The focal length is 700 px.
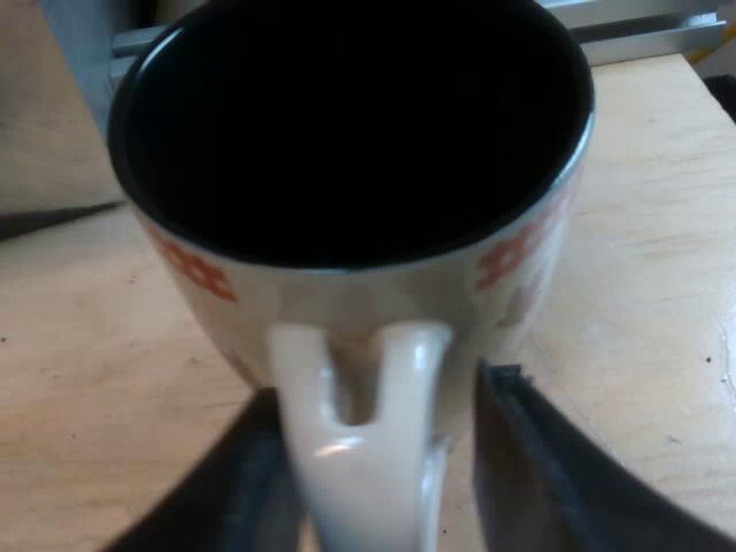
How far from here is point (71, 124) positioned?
23.3 cm

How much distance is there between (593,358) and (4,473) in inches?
6.54

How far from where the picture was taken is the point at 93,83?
0.237m

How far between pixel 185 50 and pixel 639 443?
144 millimetres

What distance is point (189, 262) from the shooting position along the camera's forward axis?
0.107 m

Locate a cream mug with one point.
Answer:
[346, 288]

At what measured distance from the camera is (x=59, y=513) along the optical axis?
0.601ft

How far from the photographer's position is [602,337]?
206 millimetres

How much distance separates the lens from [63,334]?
0.221 m

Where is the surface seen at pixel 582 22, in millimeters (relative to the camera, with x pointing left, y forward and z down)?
(-80, 276, -104)

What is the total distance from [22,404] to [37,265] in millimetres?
57

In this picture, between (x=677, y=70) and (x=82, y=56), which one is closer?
(x=82, y=56)

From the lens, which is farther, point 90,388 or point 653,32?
point 653,32

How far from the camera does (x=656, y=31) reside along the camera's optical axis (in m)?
0.288

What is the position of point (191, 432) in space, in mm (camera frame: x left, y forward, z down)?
(52, 196, 40)

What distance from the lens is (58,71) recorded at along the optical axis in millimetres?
219

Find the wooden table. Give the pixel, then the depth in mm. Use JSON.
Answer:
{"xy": [645, 288], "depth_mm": 217}

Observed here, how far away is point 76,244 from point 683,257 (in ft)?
0.667
